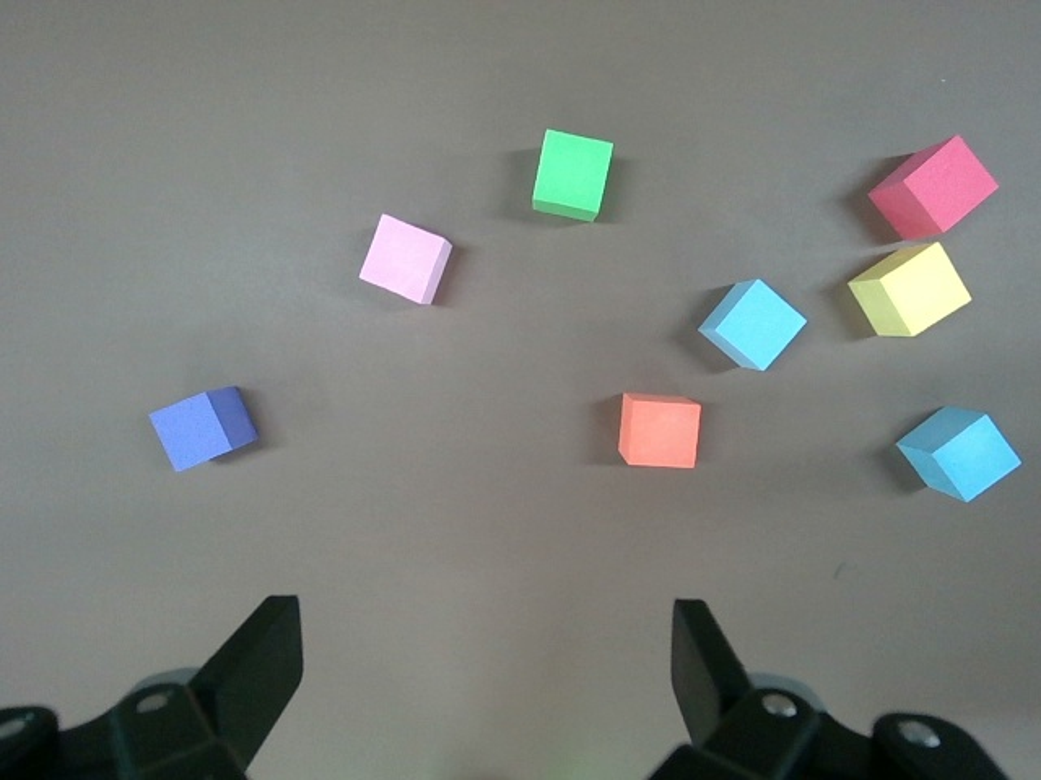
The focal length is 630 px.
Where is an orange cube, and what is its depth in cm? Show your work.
Location: (659, 423)
Opposite edges: (620, 428), (697, 434)
Apparent size = √((697 − 620)² + (434 − 428)²) = 77 px
Real size ≈ 7.2 cm
Distance = focal length × real size ÷ apparent size = 630 × 7.2 ÷ 77 = 58.9 cm
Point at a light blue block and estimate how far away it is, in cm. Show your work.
Location: (960, 454)
Opposite edges: (922, 480), (994, 426)
Apparent size = √((994 − 922)² + (480 − 426)²) = 90 px
Real size ≈ 8.1 cm
Distance = focal length × real size ÷ apparent size = 630 × 8.1 ÷ 90 = 56.7 cm
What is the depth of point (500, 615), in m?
0.670
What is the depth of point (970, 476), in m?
0.583
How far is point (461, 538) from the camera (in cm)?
65.9
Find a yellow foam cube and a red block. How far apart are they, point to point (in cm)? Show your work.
Yellow foam cube: pixel (908, 291), depth ≈ 56.1 cm
Red block: pixel (940, 182), depth ≈ 55.0 cm
Difference in the image plane ≈ 9.7 cm
Depth difference = 56.1 − 55.0 = 1.1 cm
Distance = √(difference in the image plane² + depth difference²) = √(9.7² + 1.1²) = 9.8 cm
